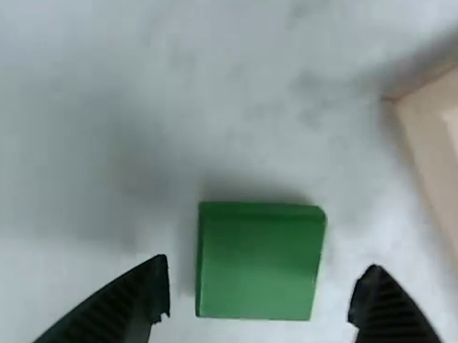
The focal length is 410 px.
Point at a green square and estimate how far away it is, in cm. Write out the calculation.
Location: (258, 259)
Edges: (197, 258), (319, 263)
Span in pixels = √((319 − 197)² + (263 − 258)²) = 122 px
True span ≈ 3.5 cm
Distance = focal length × true span / span in pixels = 410 × 3.5 / 122 = 11.8 cm
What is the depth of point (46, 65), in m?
0.106
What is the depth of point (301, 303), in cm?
12.4
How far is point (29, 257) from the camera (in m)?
0.128
